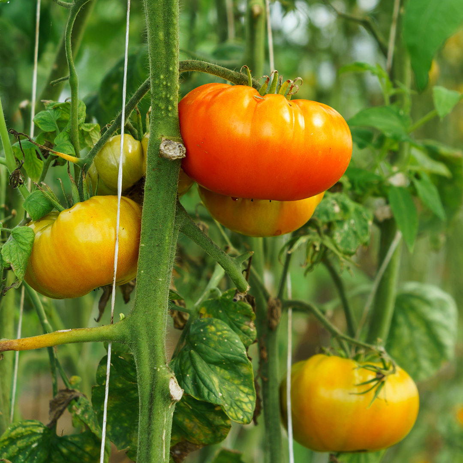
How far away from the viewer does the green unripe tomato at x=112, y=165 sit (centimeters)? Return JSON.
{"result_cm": 44.3}
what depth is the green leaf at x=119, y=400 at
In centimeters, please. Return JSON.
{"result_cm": 48.0}
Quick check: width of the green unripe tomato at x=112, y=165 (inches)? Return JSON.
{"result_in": 1.7}
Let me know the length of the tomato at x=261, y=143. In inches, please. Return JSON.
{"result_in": 4.0}
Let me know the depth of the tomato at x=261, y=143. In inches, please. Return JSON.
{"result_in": 15.8}
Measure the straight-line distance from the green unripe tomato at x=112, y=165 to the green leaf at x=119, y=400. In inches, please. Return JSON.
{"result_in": 6.5}
